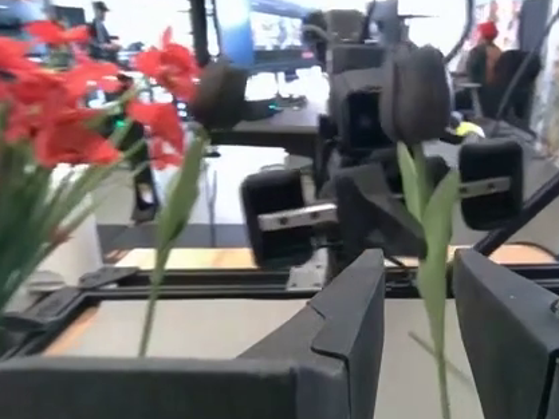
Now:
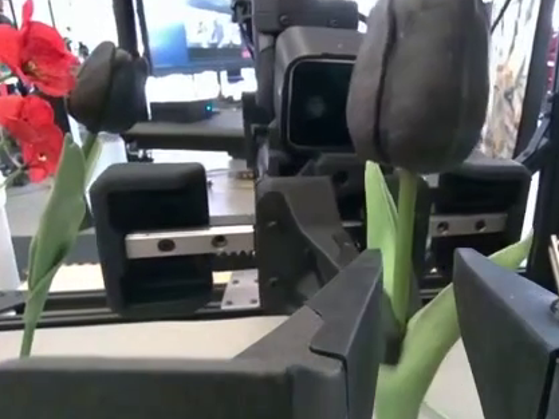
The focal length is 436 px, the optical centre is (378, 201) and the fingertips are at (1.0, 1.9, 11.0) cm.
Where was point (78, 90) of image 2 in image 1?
[197, 96]
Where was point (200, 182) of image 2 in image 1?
[297, 180]
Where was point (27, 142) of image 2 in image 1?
[161, 139]
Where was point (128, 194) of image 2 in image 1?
[258, 189]
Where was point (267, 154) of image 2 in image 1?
[338, 157]
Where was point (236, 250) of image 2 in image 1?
[325, 222]
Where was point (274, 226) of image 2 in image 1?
[349, 201]
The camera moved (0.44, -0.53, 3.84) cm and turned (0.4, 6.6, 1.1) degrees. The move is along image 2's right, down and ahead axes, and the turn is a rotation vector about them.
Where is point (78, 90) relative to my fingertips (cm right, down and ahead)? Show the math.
In image 1: (197, 96)
Lens distortion: small
Corrected for the turn = (197, 96) rotated by (-0.4, -6.6, -1.1) degrees = (133, 97)
Parallax in x = 133 - 78 = 55 px
Pixels from centre = 133 - 378 = -245 px
Depth = (focal length * move right - pixels from centre * move ahead) / parallax = (436 * 0.44 - (-245) * 3.84) / 55 = (191.84 - (-940.8)) / 55 = 1132.64 / 55 = 20.6 cm
Right of the camera ≈ -14.4 cm
Down from the camera ≈ -5.3 cm
From the fingertips = (right, down, depth) - fingertips = (-14.4, -5.3, 20.6) - (1.0, 1.9, 11.0) = (-15.4, -7.2, 9.6) cm
Between the fingers? no
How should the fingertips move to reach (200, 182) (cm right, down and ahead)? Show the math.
In image 1: (297, 180)
Lens distortion: small
Corrected for the turn = (297, 180) rotated by (-0.4, -6.6, -1.1) degrees = (243, 185)
Parallax in x = 243 - 200 = 43 px
Pixels from centre = 243 - 378 = -135 px
Depth = (focal length * move right - pixels from centre * move ahead) / parallax = (436 * 0.44 - (-135) * 3.84) / 43 = (191.84 - (-518.4)) / 43 = 710.24 / 43 = 16.5 cm
Right of the camera = (x - centre x) * depth / focal length = (200 - 378) * 16.5 / 436 = -6.7 cm
Down from the camera = (y - centre y) * depth / focal length = (182 - 201) * 16.5 / 436 = -0.7 cm
From the fingertips = (right, down, depth) - fingertips = (-6.7, -0.7, 16.5) - (1.0, 1.9, 11.0) = (-7.7, -2.6, 5.5) cm
Between the fingers? no
